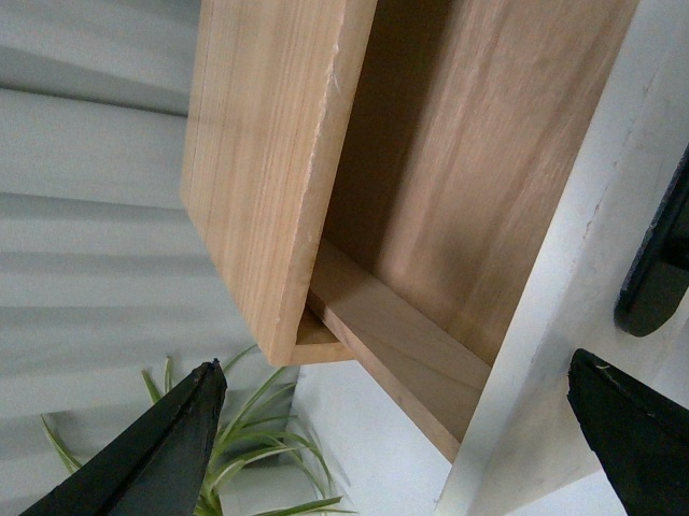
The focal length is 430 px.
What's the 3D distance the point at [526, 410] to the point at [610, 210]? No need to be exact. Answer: 5 centimeters.
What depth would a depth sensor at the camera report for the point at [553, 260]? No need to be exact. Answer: 8 centimeters.
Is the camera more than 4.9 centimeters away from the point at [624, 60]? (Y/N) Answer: Y.
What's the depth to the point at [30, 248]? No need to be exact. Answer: 40 centimeters.
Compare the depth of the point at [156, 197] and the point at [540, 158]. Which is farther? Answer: The point at [156, 197].
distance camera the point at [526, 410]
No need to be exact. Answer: 10 centimeters.
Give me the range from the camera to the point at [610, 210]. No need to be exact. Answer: 8 centimeters.
